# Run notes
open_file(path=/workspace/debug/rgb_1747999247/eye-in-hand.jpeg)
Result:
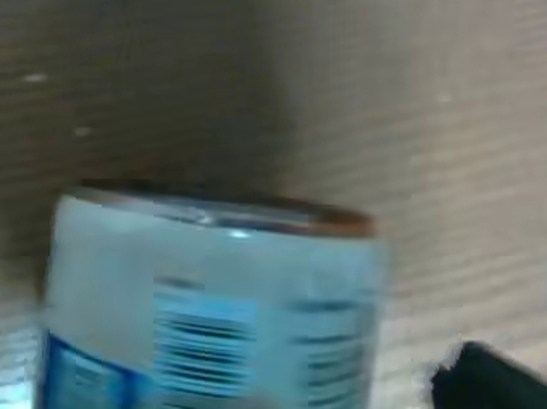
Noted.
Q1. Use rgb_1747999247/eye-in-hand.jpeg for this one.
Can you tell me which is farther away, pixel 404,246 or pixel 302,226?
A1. pixel 404,246

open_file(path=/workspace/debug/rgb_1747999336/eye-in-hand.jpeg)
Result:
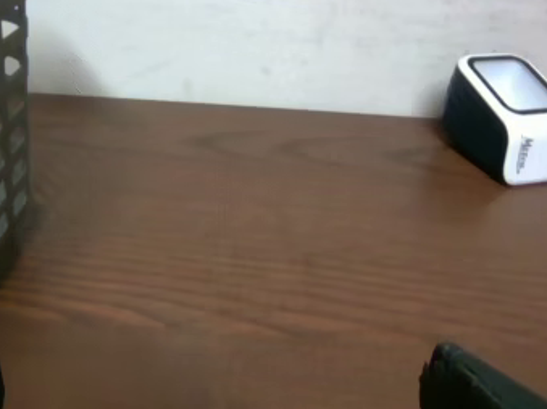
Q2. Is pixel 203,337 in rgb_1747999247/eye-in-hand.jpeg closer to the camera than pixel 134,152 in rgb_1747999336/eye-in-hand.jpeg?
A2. yep

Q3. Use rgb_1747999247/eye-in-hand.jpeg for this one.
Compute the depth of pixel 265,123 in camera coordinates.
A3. 14.5 cm

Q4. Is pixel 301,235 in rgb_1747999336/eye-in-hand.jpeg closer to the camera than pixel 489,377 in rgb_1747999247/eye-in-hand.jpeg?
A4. nope

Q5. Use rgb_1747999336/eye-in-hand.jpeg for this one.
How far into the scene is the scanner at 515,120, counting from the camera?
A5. 48.7 cm

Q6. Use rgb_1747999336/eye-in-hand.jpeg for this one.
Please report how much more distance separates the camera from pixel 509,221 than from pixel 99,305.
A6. 13.7 cm

